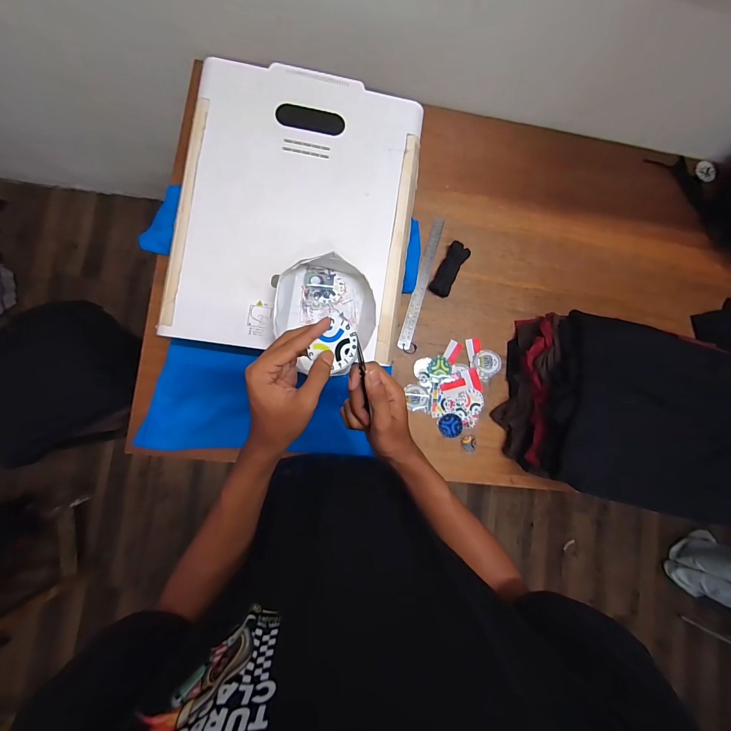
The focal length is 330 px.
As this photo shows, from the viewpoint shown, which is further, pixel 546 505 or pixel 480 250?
pixel 546 505

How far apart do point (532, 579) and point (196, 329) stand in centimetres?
177.3

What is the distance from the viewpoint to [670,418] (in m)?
0.790

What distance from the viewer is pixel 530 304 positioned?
80.3 centimetres

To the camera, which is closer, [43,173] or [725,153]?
[725,153]

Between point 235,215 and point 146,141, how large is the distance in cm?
142.8

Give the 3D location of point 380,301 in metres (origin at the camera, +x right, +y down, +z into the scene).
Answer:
(0.027, -0.113, 0.590)

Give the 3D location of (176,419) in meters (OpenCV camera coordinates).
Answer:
(-0.379, 0.109, 0.667)

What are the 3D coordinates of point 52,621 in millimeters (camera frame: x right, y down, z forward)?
(-1229, 1006, 1309)

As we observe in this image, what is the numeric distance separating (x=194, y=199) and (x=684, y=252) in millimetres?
1122

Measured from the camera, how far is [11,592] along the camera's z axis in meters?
1.219

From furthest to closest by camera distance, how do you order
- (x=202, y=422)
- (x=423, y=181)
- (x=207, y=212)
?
(x=423, y=181) > (x=202, y=422) > (x=207, y=212)

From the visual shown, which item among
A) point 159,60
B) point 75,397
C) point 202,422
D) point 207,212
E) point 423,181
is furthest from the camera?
point 159,60

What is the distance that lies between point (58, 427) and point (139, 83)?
56.75 inches

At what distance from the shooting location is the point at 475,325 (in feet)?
2.589

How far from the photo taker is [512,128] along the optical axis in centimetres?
84.7

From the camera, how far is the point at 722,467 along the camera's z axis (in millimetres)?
759

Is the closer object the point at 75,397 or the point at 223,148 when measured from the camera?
the point at 223,148

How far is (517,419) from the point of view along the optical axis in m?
0.740

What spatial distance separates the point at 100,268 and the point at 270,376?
1.651 meters

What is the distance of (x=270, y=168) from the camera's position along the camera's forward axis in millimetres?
589

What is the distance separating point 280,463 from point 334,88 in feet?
2.253

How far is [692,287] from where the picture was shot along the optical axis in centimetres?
84.7
